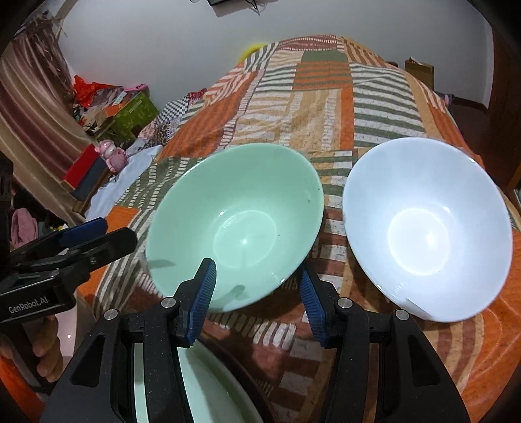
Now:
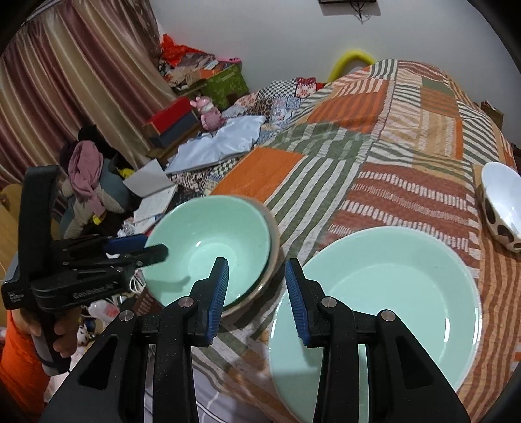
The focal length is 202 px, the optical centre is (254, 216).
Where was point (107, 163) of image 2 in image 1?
[41, 226]
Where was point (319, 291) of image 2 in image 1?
on the gripper
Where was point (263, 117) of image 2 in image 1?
[159, 147]
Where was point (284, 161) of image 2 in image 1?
[123, 223]
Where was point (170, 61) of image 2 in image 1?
[83, 103]
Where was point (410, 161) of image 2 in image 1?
hidden
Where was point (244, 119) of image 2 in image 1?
[141, 155]
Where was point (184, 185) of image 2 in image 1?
hidden
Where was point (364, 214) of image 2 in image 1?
[153, 291]
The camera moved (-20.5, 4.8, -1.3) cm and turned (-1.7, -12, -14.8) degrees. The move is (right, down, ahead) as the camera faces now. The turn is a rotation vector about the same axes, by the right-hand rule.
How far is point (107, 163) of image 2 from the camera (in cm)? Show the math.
In image 1: (41, 226)
Lens distortion: too large to triangulate
Depth ≈ 93.7 cm
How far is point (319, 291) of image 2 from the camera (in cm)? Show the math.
In image 1: it moves with the camera, so can't triangulate
Depth ≈ 8.6 cm
